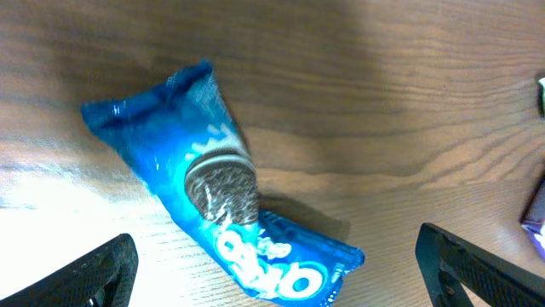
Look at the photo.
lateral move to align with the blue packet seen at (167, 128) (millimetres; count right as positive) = -45
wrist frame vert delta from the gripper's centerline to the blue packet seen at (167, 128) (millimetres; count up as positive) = +30
